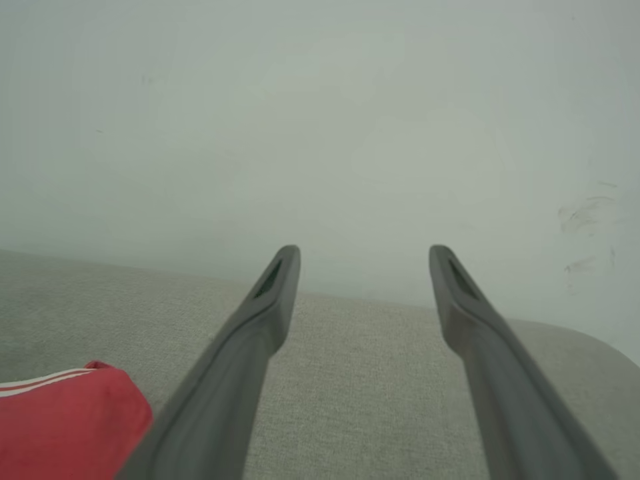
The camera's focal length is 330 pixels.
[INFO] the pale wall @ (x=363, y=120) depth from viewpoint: 0.49 meters
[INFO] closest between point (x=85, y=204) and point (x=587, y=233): Point (x=587, y=233)
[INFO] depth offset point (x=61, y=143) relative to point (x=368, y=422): 0.38 meters
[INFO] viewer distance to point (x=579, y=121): 0.42 meters
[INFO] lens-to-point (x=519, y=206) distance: 0.48 meters
